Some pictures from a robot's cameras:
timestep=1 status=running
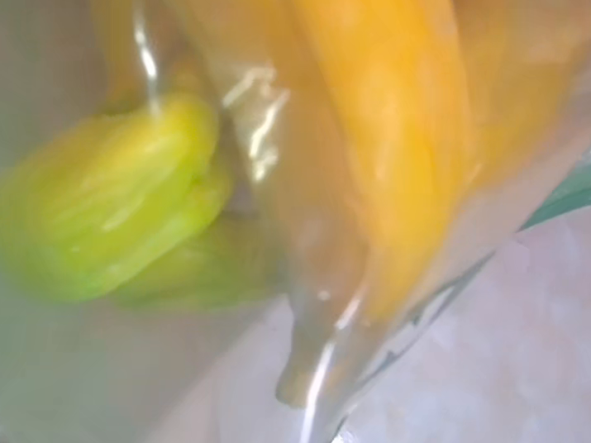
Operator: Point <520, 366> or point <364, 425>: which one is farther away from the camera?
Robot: Point <520, 366>.
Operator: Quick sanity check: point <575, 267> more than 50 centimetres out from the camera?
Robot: No.
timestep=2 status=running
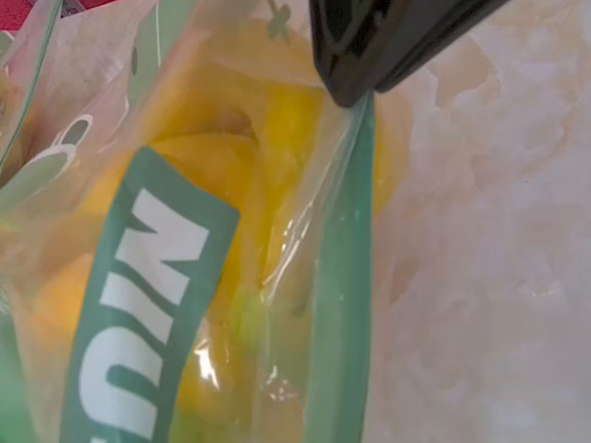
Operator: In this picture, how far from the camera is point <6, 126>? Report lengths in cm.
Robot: 32.9 centimetres.
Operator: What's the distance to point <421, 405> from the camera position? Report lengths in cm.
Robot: 22.2 centimetres.
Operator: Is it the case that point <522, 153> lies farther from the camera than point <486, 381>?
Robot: Yes.
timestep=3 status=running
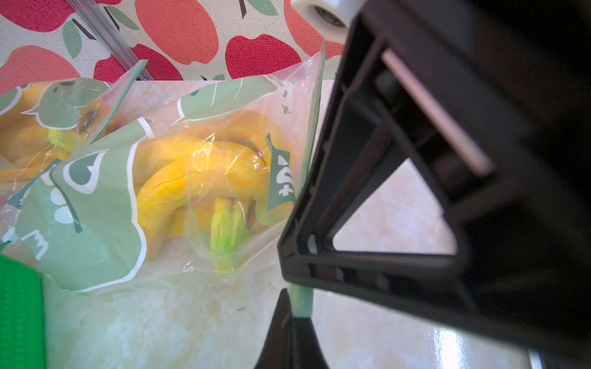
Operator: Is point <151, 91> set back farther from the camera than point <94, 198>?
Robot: Yes.
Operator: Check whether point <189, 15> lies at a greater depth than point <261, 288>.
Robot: Yes.
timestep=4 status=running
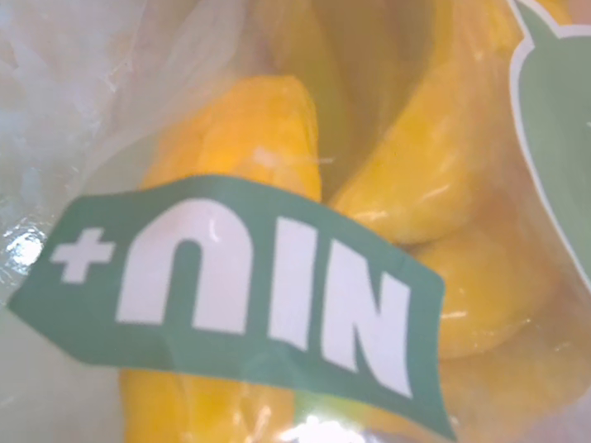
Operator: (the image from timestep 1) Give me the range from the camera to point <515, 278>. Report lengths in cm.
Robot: 21.1 centimetres.
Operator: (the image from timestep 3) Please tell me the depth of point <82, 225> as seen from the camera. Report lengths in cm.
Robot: 16.7 centimetres.
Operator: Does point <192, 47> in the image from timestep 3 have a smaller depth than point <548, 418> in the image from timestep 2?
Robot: No.
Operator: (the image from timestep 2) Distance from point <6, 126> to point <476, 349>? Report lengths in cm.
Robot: 28.8 centimetres.
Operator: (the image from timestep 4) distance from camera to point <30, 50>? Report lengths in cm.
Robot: 22.7 centimetres.
